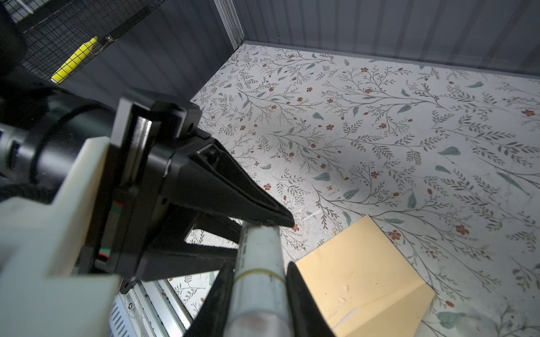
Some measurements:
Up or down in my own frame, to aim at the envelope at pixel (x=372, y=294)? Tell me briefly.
Go down to aim at the envelope at pixel (x=372, y=294).
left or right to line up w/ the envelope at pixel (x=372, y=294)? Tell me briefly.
Looks like right.
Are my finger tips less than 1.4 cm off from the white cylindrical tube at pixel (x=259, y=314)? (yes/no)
No
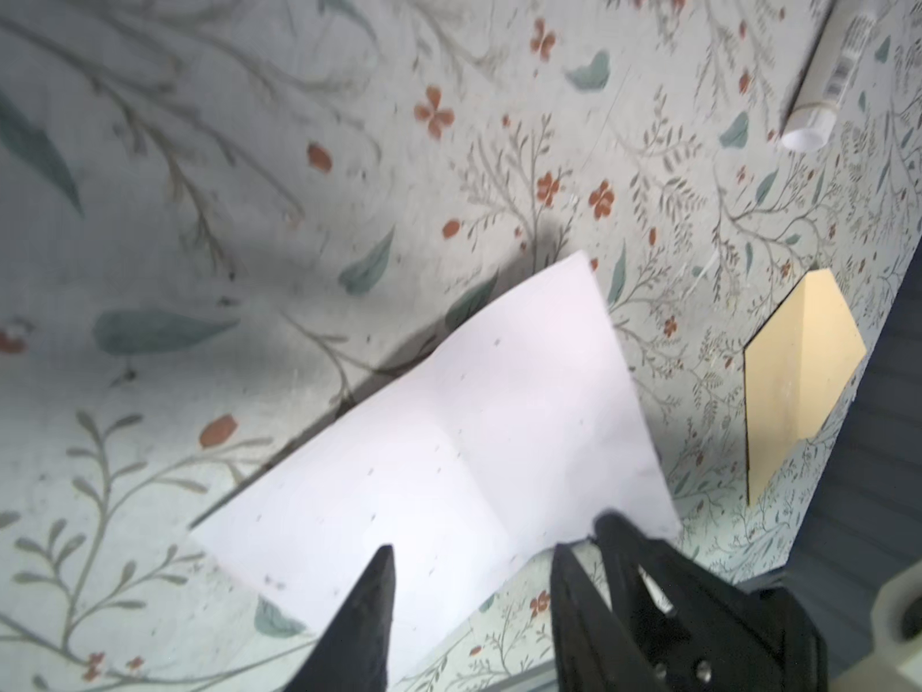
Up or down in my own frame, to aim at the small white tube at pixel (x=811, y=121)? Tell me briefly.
Go up to aim at the small white tube at pixel (x=811, y=121).
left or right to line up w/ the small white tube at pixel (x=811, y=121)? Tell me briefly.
Looks like right.
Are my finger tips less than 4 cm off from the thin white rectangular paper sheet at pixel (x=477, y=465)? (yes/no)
No
